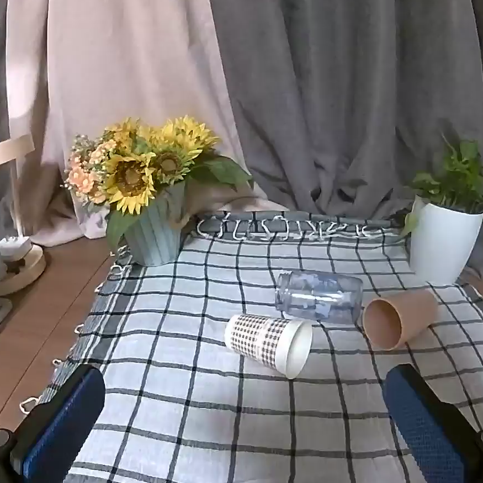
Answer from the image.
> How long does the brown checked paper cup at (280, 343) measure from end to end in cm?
10.8
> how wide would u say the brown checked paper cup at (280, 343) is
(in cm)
5.6
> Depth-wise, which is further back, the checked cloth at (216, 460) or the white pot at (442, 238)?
white pot
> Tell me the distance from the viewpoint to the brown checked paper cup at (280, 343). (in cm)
37.5
